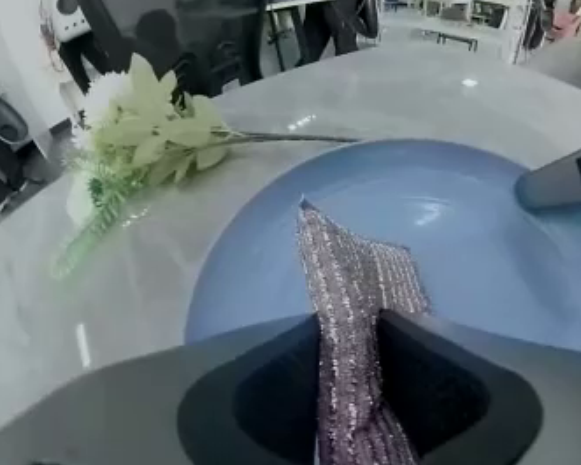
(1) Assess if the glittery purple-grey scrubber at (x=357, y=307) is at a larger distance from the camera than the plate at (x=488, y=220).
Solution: no
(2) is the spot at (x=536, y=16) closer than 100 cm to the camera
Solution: no
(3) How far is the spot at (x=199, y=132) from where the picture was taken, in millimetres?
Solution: 238 mm
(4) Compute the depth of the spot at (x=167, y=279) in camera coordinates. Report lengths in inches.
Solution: 8 in
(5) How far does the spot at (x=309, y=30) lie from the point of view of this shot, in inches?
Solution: 57 in
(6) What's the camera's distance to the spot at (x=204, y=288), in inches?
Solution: 6 in
